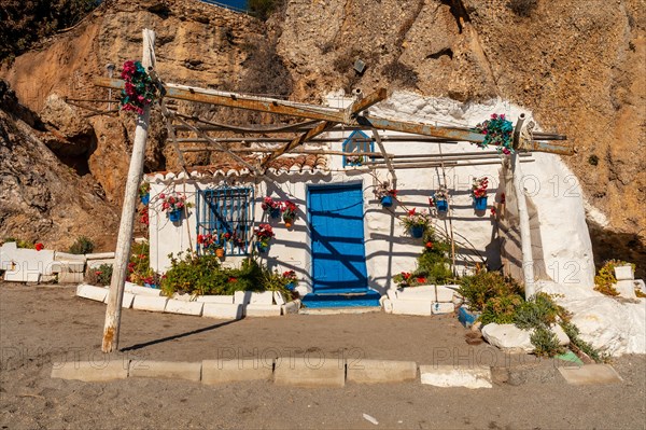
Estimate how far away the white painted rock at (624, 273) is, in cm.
728.1
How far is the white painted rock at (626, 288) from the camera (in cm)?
724.2
